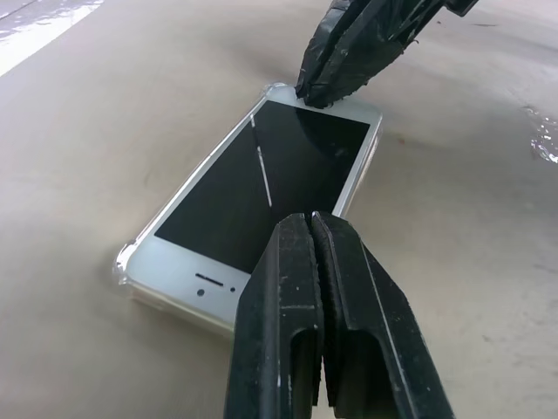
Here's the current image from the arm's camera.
* **distance between the surface at 547,238 and the surface at 486,57:** 15 centimeters
* **measured depth of the surface at 547,238:** 13 centimeters
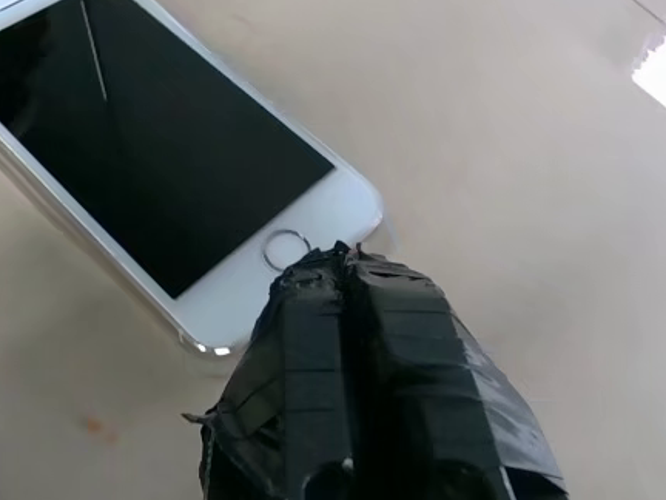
* **distance between the surface at 443,329 and the surface at 472,87:** 12 centimeters
* **measured depth of the surface at 322,386:** 6 centimeters
